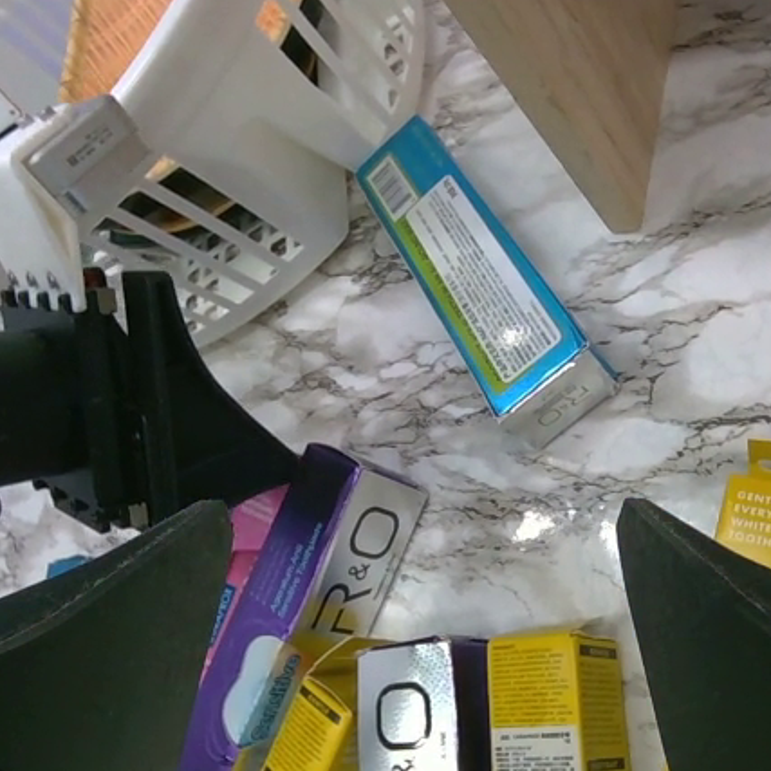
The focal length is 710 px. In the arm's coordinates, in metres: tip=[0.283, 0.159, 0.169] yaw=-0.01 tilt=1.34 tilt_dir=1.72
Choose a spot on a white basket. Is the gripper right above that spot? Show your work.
White basket: pixel (217, 100)
Going straight down, the gripper lands at: (659, 614)
Error right in the picture ≈ -0.127 m
Error up in the picture ≈ 0.222 m
Picture right, in the arm's axes = (cos(yaw), sin(yaw)) = (cos(-0.01), sin(-0.01)) = (1.000, -0.010)
Picture up, in the arm's axes = (-sin(yaw), cos(yaw)) = (0.010, 1.000)
Move = error right * picture right + error up * picture up = -0.127 * (1.000, -0.010) + 0.222 * (0.010, 1.000) = (-0.125, 0.223) m
Target = tip + move = (0.283, 0.159) + (-0.125, 0.223) = (0.158, 0.382) m
Length of the move = sqrt((-0.125)^2 + 0.223^2) = 0.256 m
Lined up (within 0.02 m)? 0.256 >= 0.02, so no
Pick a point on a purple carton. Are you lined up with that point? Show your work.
Purple carton: pixel (342, 529)
Going straight down, the gripper lands at: (659, 614)
Error right in the picture ≈ -0.118 m
Error up in the picture ≈ 0.042 m
Picture right, in the arm's axes = (cos(yaw), sin(yaw)) = (cos(-0.01), sin(-0.01)) = (1.000, -0.010)
Picture up, in the arm's axes = (-sin(yaw), cos(yaw)) = (0.010, 1.000)
Move = error right * picture right + error up * picture up = -0.118 * (1.000, -0.010) + 0.042 * (0.010, 1.000) = (-0.118, 0.043) m
Target = tip + move = (0.283, 0.159) + (-0.118, 0.043) = (0.165, 0.202) m
Length of the move = sqrt((-0.118)^2 + 0.043^2) = 0.126 m
Lined up (within 0.02 m)? 0.126 >= 0.02, so no
